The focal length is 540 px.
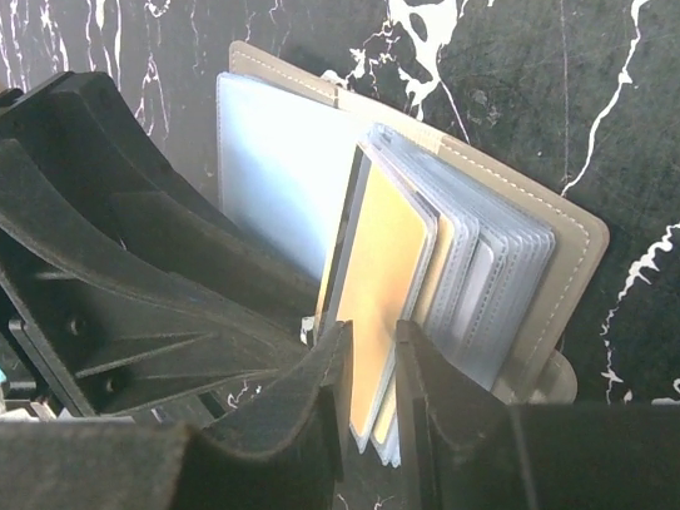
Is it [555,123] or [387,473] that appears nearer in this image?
[555,123]

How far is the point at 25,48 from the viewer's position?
481 millimetres

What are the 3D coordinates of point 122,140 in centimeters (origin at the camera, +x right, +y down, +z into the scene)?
(-7.7, -4.0, 19.9)

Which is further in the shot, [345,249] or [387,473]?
[387,473]

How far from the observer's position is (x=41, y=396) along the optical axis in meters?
0.194

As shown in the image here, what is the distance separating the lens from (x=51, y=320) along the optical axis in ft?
0.564

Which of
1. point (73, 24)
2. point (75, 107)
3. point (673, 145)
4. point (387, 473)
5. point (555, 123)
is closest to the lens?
point (673, 145)

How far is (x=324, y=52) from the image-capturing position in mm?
196

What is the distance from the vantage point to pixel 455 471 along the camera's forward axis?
2.40 inches

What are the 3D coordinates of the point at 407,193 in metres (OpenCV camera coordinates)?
(0.018, -0.016, 0.146)

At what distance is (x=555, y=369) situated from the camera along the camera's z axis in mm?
152

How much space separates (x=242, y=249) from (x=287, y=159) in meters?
0.037

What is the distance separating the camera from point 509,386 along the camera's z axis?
15.9cm

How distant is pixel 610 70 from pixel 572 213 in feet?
0.115

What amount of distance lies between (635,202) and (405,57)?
0.083m

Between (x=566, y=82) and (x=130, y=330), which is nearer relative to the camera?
(x=566, y=82)

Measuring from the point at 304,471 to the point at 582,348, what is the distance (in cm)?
9.7

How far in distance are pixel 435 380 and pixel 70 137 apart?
0.524ft

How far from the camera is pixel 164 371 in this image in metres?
0.195

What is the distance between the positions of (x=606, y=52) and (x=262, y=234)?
0.144 m

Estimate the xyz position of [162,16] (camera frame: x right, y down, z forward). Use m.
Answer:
(-0.089, -0.120, 0.282)

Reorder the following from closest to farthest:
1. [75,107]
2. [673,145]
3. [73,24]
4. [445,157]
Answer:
1. [673,145]
2. [445,157]
3. [75,107]
4. [73,24]

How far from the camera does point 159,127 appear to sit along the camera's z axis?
1.034 ft
